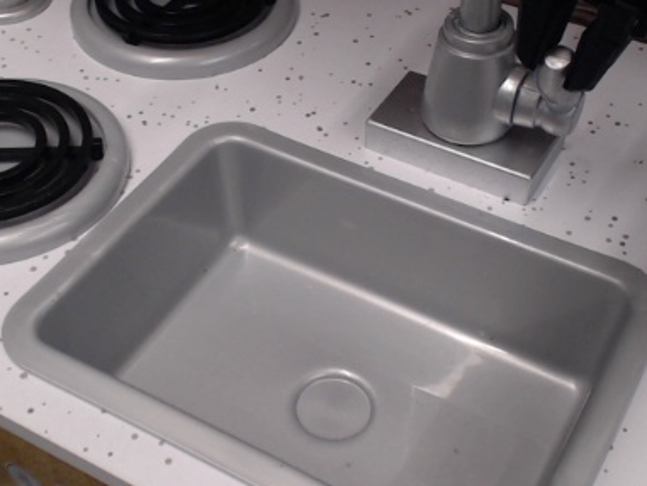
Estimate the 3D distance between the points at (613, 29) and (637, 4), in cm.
1.3
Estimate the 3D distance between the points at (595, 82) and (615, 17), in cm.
3.4
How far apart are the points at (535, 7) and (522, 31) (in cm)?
1.6
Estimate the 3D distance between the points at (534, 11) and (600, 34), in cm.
2.9
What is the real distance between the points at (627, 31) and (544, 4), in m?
0.04
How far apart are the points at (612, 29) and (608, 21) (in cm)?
0.4
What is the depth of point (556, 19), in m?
0.43
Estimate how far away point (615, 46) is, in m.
0.41
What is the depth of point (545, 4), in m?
0.42
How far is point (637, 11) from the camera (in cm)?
39.5
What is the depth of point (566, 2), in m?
0.43
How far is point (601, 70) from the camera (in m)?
0.42
